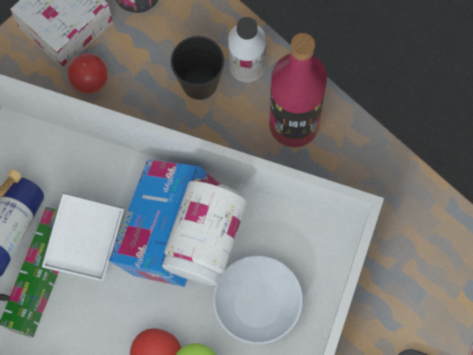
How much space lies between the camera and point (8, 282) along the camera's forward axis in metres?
1.719

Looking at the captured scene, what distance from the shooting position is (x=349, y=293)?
1591 mm

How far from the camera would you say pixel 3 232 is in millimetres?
1651

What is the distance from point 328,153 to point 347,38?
0.951 meters

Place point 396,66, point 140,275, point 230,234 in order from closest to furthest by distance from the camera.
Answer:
point 230,234
point 140,275
point 396,66

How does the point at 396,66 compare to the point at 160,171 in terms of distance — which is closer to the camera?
the point at 160,171

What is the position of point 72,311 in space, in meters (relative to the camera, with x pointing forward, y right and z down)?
(1.706, -0.237, 0.193)

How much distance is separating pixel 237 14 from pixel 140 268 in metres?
0.449

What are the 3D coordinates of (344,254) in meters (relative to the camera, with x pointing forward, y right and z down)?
(1.726, 0.158, 0.111)

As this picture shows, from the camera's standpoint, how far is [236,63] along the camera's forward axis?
1.753 meters

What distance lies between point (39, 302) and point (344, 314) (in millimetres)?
435

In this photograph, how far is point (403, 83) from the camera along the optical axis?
2643 mm

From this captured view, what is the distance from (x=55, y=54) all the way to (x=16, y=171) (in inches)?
7.91

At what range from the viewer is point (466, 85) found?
2.641 metres

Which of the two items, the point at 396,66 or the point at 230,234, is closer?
the point at 230,234

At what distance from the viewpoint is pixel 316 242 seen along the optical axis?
5.682ft

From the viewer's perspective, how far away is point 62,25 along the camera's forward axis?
1.763m
